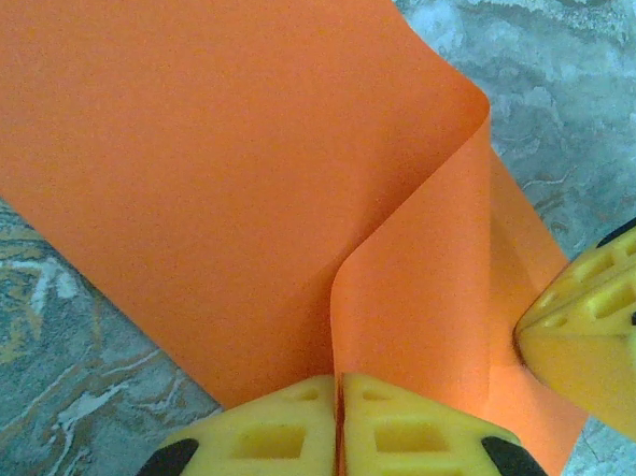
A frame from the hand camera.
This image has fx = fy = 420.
Ranking pixel (144, 83) and pixel (400, 117) by depth, the farther comes out as pixel (400, 117).
The vector from pixel (330, 430) to pixel (400, 117) has a length of 7.6 cm.
Relative to the camera, pixel (222, 390) sits at a depth of 8.6 cm.
